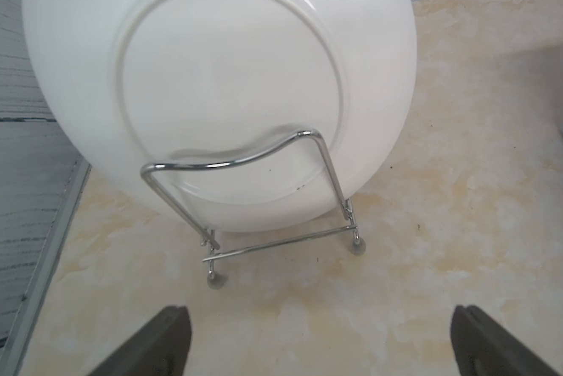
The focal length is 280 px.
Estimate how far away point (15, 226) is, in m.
0.283
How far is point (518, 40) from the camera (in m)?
0.322
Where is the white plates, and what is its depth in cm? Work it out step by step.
Pixel: (220, 59)
Opposite edges: (28, 46), (415, 46)
Size in pixels = 415 - 28 = 387 px
Physical size ≈ 18.2 cm
Depth = focal length * physical size / size in pixels = 280 * 18.2 / 387 = 13.2 cm
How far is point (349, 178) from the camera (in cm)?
17.9
